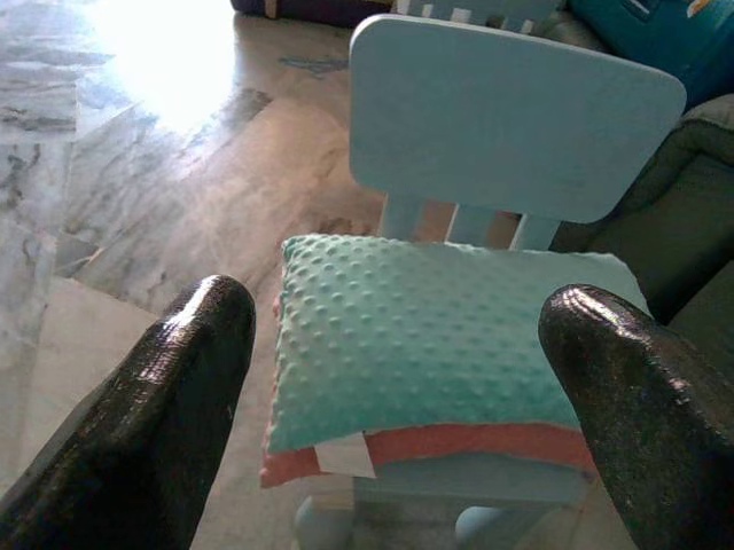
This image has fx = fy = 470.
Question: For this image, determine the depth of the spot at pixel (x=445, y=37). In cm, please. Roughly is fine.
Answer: 46

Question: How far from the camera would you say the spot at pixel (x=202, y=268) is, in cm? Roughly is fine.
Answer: 101

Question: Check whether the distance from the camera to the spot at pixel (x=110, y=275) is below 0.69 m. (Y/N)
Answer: N

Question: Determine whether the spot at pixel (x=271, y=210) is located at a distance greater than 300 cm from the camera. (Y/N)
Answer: N

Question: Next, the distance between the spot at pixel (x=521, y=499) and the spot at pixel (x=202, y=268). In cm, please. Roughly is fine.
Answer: 77

